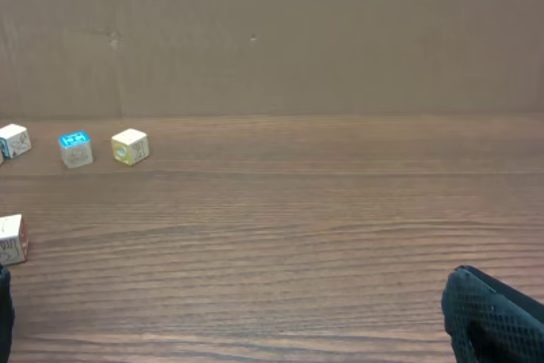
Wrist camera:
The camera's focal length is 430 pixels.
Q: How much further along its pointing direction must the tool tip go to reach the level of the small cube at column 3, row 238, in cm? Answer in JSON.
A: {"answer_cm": 20.7}
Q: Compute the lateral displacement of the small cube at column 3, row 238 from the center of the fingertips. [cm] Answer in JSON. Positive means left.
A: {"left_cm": 19.1}
